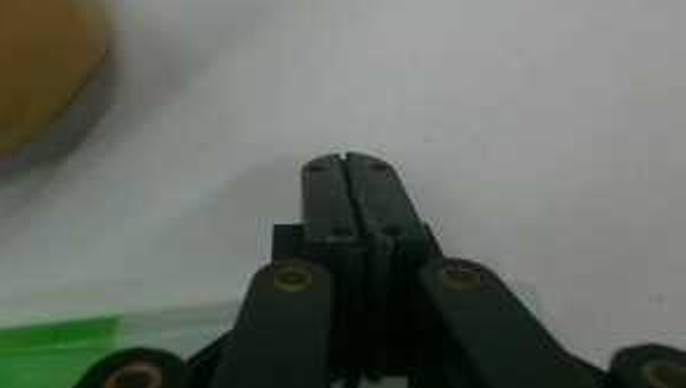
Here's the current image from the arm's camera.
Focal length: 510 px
Q1. I'd like to know which is nearer the camera: the spot at pixel (612, 328) or the spot at pixel (368, 349).
A1. The spot at pixel (368, 349)

Q2. distance from camera to the spot at pixel (197, 104)?
A2. 4.8 in

Q3. Work out how far the spot at pixel (211, 260) is from the camera's viewpoint.
A3. 4.6 in

Q4. What is the depth value of the spot at pixel (55, 61)?
A4. 3.8 in

Q5. what's the real distance the spot at pixel (211, 260) to the spot at pixel (467, 209)
A5. 2.4 in

Q6. I'd like the distance from the camera to the spot at pixel (467, 209).
A6. 4.8 in

Q7. How far from the camera would you say the spot at pixel (204, 272) is?
A7. 4.6 in

Q8. How far does the spot at pixel (612, 328) sit from the spot at pixel (368, 349)?
A8. 2.7 in

